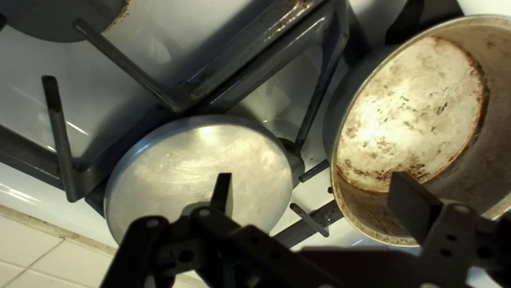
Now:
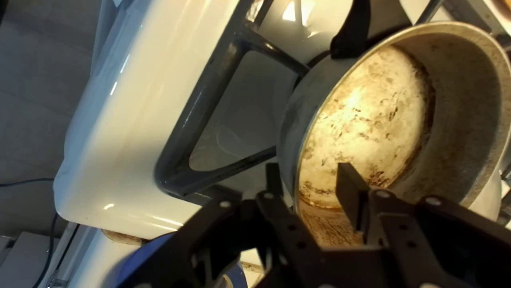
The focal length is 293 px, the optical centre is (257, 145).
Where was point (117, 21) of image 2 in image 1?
out of view
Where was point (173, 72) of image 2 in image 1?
out of view
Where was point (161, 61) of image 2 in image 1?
out of view
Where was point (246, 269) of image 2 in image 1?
out of view
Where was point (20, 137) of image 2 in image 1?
out of view
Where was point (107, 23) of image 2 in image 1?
out of view
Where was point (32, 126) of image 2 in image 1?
out of view
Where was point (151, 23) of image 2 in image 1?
out of view
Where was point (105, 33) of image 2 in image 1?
out of view
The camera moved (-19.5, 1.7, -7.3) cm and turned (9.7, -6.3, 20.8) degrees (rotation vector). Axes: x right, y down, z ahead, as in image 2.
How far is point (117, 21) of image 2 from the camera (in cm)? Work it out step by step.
In image 1: out of view, so can't triangulate
Depth by eye ≈ 23.6 cm
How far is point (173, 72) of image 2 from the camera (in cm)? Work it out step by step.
In image 1: out of view, so can't triangulate
Depth by eye ≈ 19.0 cm
